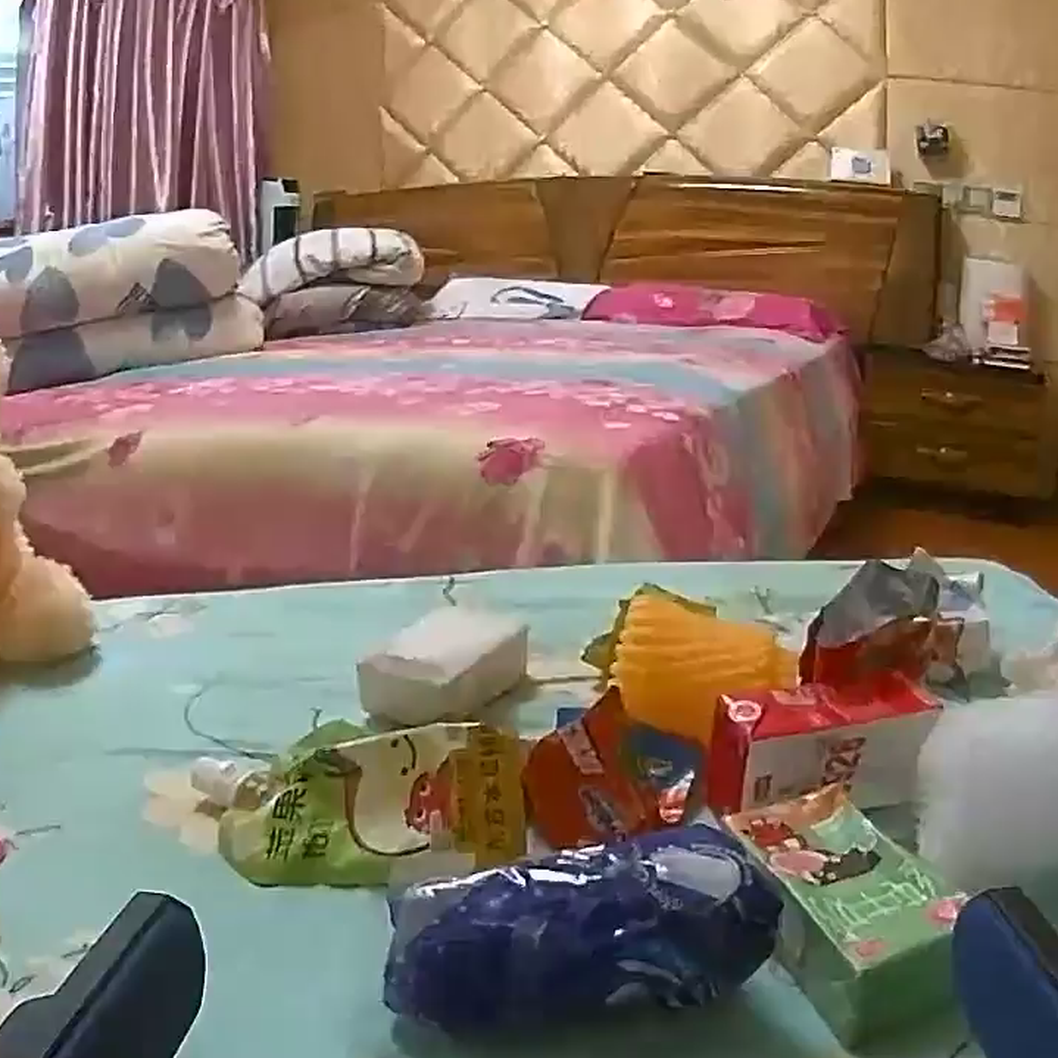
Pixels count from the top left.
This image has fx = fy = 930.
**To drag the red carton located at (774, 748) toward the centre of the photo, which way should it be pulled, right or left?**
left

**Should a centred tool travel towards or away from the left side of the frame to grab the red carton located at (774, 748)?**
away from

